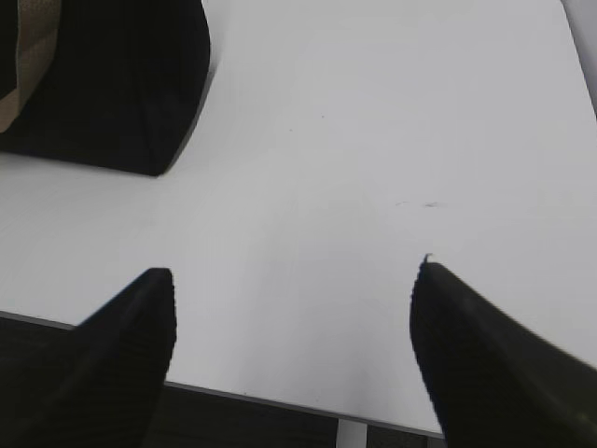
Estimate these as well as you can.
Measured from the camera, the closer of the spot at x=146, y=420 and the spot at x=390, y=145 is the spot at x=146, y=420.
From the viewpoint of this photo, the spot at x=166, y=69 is 35.8 cm away.
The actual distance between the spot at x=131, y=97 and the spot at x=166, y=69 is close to 4.1 cm.
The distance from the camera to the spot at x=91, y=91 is 33.5 cm.
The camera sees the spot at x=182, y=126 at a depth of 40.2 cm.
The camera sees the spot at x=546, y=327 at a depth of 34.2 cm.
